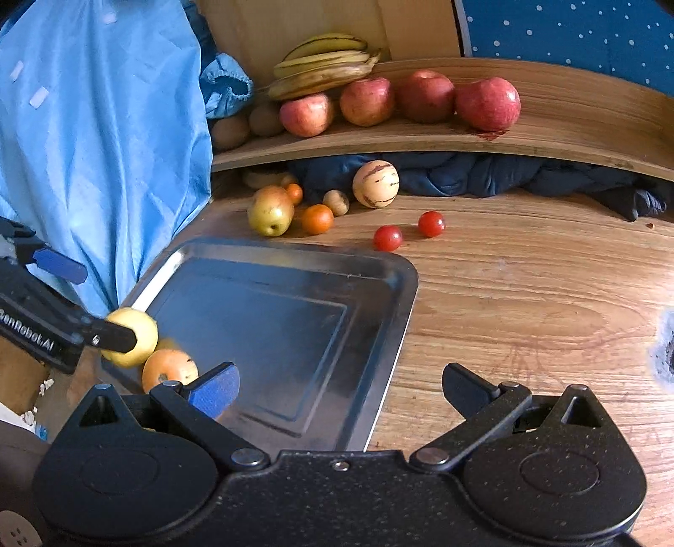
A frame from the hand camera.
Prompt: I'd like the distance from the camera to the pale striped melon.
Response: ~29.5 centimetres

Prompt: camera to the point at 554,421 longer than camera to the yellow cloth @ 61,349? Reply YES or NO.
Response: Not found

Prompt: Would you say the blue cloth @ 105,147 or the point at 410,309 is farther from the camera?
Response: The blue cloth @ 105,147

Prompt: Need depth of the point at 604,375 from the camera.
Response: ~14.9 centimetres

Prompt: Locate a wooden shelf and estimate the distance from the camera (centimetres).
Response: 421,141, 27.9 centimetres

Prompt: Hey, which is nearer the camera, the point at 607,300 or the point at 203,308?
Response: The point at 607,300

Prompt: is there a wooden table here
Reply YES or NO.
Response: YES

